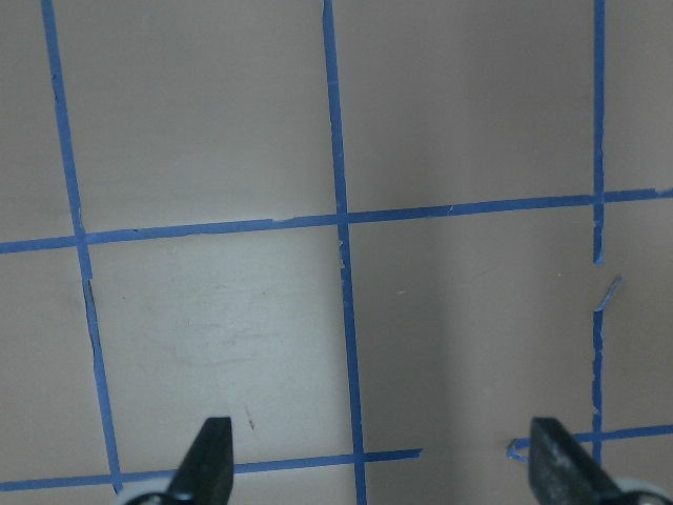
From where the picture was taken, the surface at (x=398, y=320) is about 47 cm away.
Going straight from the surface at (x=398, y=320) to the surface at (x=187, y=392) covers 22 cm.
In camera coordinates, the surface at (x=272, y=295) has a depth of 46 cm.
From the lens, the surface at (x=576, y=123) is about 45 cm away.
The surface at (x=187, y=392) lies at roughly 47 cm from the camera.
Straight-line distance, the surface at (x=494, y=465) to the surface at (x=392, y=273): 23 cm.
